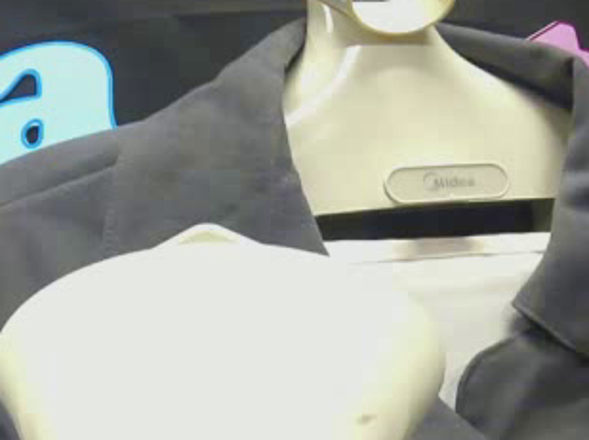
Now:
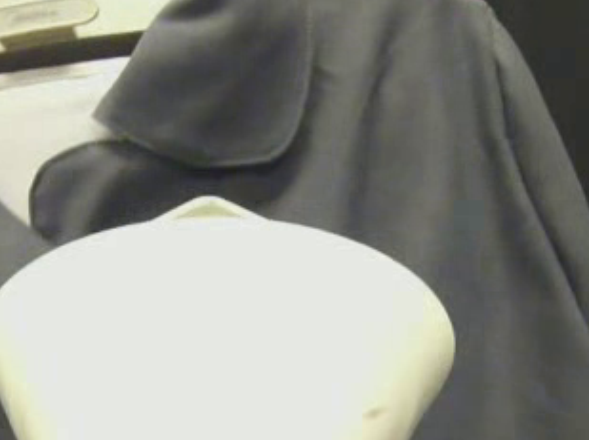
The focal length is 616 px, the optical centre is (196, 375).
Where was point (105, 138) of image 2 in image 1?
[523, 321]
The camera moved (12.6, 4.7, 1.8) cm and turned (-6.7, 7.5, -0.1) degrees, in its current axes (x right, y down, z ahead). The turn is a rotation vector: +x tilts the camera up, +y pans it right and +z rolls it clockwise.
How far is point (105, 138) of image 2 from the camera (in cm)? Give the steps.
In image 1: (523, 321)
Lens distortion: too large to triangulate
Depth by eye ≈ 19.8 cm
